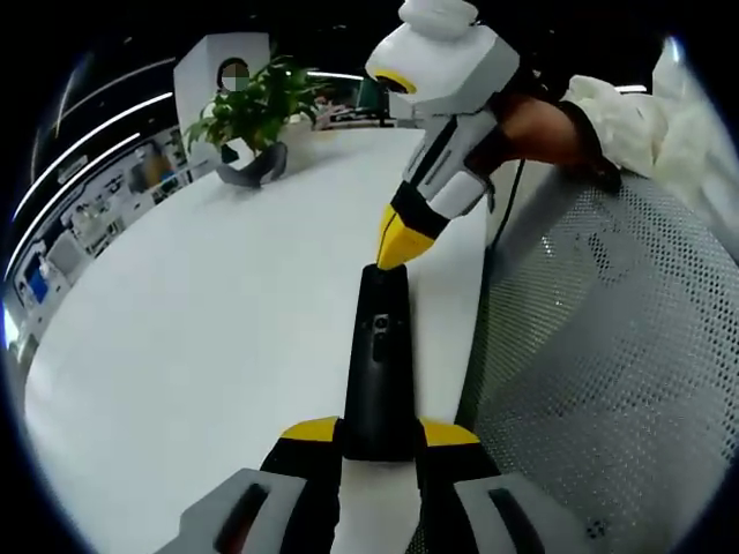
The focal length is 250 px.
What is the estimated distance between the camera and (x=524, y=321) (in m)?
0.15

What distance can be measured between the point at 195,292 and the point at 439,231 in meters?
0.25

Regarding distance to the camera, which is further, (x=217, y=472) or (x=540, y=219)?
(x=540, y=219)

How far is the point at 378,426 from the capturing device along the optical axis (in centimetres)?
10.1

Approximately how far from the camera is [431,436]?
0.278 ft

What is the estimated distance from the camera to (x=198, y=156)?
1.97 meters

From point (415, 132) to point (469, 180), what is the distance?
1.10m

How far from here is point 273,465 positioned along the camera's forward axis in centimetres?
6.1

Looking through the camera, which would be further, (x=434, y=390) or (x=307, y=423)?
(x=434, y=390)

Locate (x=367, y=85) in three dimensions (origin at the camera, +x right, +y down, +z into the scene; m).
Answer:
(-0.090, -1.357, 1.154)

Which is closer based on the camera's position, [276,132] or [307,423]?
[307,423]

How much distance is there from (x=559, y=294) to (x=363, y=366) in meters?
0.13

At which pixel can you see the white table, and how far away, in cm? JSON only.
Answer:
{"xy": [219, 312], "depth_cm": 19.0}

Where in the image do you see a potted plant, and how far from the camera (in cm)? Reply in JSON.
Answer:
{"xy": [254, 104], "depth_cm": 36.2}

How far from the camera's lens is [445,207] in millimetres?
133

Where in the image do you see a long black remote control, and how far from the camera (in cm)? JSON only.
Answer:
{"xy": [380, 358], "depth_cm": 12.5}

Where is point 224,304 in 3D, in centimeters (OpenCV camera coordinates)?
(-14.8, 0.9, 19.7)

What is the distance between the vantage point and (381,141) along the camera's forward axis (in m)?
0.75

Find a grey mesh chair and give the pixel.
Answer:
[601, 346]

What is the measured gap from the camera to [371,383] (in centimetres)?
11.6

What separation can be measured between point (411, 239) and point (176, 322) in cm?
23.7
